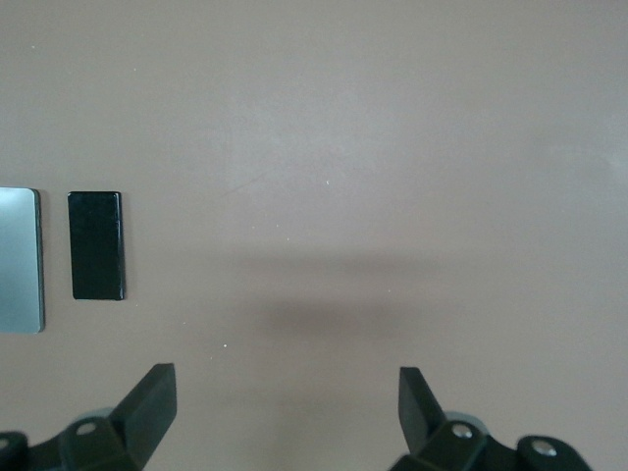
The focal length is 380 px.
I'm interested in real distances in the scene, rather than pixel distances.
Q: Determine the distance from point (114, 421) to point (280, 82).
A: 48.7 cm
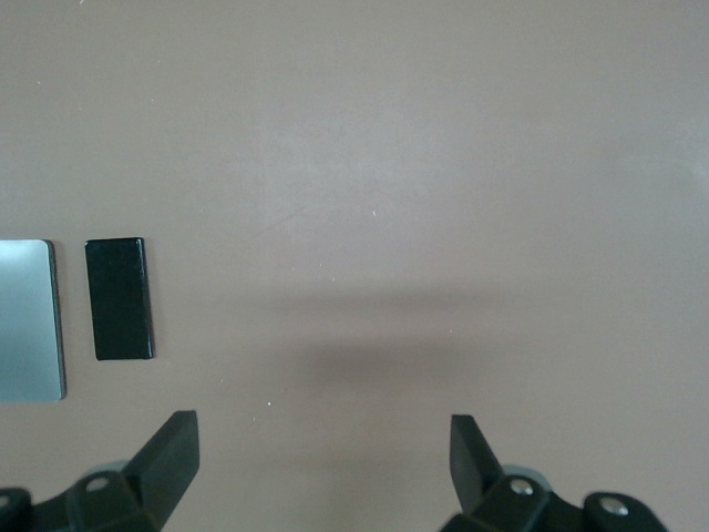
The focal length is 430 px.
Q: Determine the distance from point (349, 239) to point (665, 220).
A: 40.1 cm
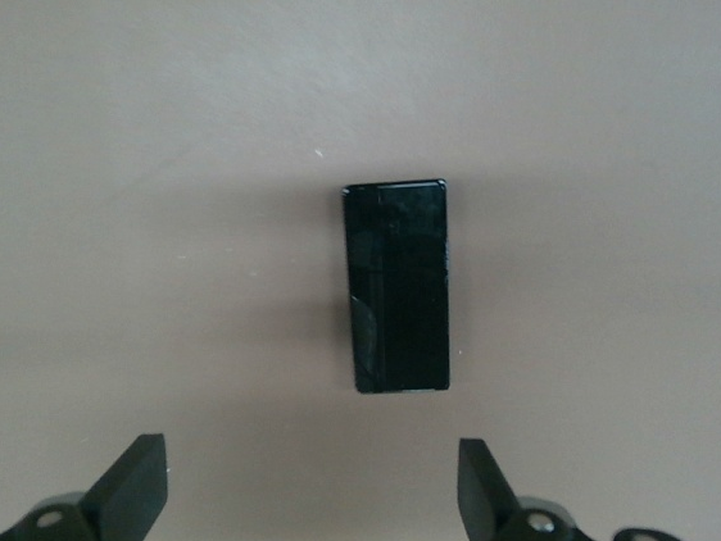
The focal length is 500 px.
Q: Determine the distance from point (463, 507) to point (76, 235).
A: 32.3 cm
